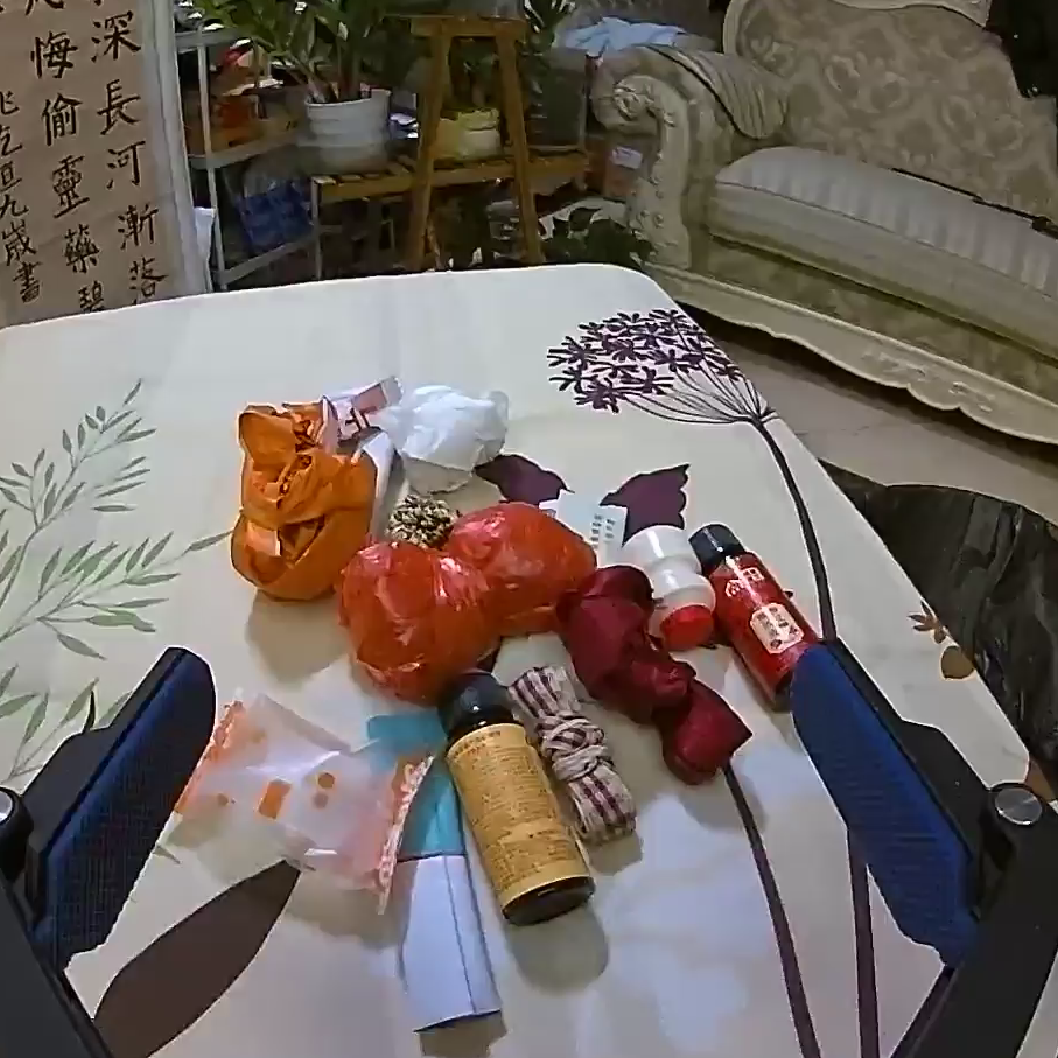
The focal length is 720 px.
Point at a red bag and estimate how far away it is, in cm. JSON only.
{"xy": [526, 555], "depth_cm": 21.7}
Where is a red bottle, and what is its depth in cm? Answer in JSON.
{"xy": [759, 618], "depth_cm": 21.1}
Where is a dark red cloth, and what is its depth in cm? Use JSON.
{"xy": [604, 612], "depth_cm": 19.4}
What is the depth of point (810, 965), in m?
0.138
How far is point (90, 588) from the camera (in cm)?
24.1
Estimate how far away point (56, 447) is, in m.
0.313
